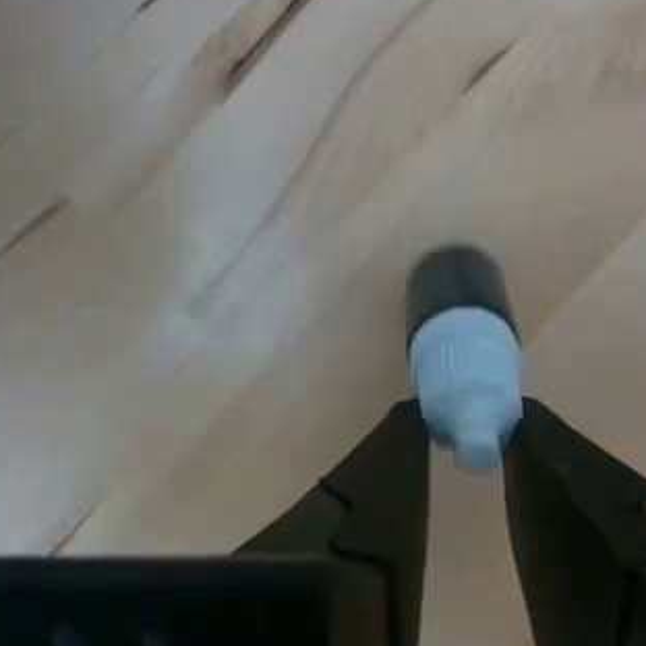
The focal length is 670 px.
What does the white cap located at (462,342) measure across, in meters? I'd say 0.015 meters.
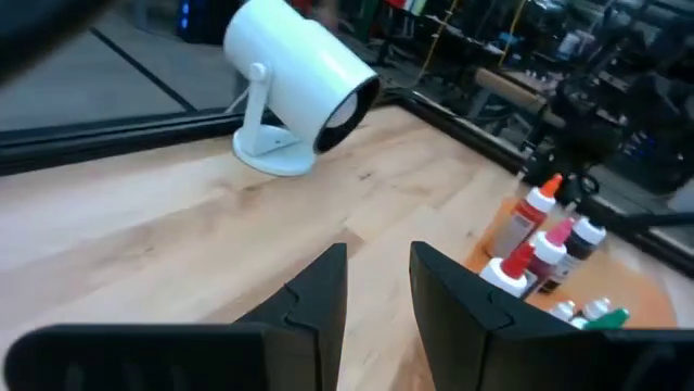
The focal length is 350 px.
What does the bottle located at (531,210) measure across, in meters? I'd say 0.033 meters.
